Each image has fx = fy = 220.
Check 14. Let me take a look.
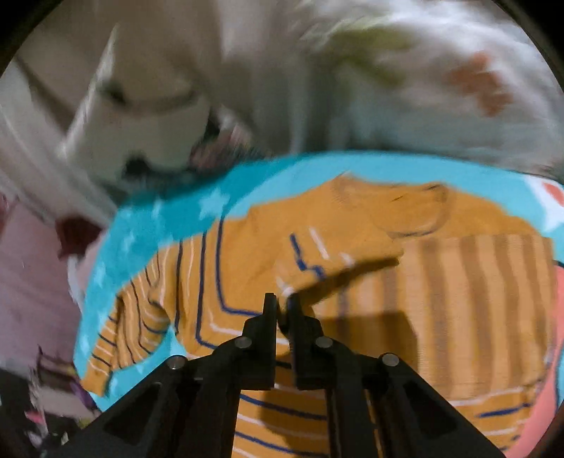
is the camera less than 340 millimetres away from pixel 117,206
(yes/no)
no
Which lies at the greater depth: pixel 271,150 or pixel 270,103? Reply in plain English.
That's pixel 271,150.
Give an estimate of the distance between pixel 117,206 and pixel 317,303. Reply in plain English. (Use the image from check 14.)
~587 millimetres
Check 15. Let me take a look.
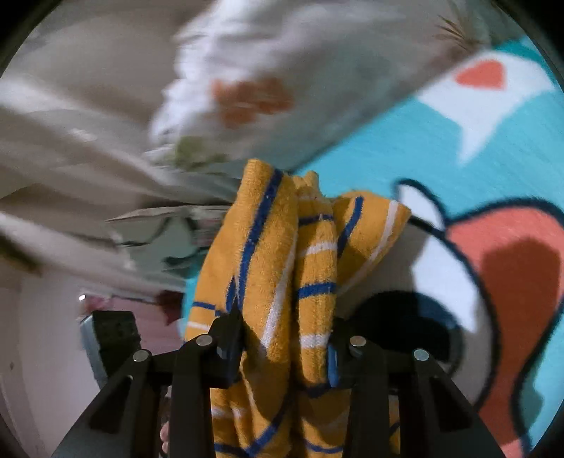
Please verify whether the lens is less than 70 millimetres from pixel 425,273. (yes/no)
no
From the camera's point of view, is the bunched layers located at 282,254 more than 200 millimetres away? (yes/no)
no
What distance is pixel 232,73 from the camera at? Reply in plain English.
It's 145 millimetres away.
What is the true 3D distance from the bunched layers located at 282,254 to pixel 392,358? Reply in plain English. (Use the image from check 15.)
Close to 63 millimetres.
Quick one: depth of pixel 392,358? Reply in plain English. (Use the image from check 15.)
Roughly 66 millimetres.
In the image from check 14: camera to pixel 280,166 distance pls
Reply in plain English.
Depth: 287 millimetres.
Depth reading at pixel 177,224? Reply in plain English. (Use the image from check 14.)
I'd estimate 314 millimetres.
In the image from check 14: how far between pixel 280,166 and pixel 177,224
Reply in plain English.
About 181 millimetres apart.
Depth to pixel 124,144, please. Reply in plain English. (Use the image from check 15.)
Around 263 millimetres.
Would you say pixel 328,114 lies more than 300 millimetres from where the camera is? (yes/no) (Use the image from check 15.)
no
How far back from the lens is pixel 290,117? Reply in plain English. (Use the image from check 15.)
197 millimetres, roughly.
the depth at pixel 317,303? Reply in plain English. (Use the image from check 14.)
Maybe 162 millimetres.
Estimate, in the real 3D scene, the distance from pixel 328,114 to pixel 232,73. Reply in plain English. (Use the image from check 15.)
Approximately 105 millimetres.
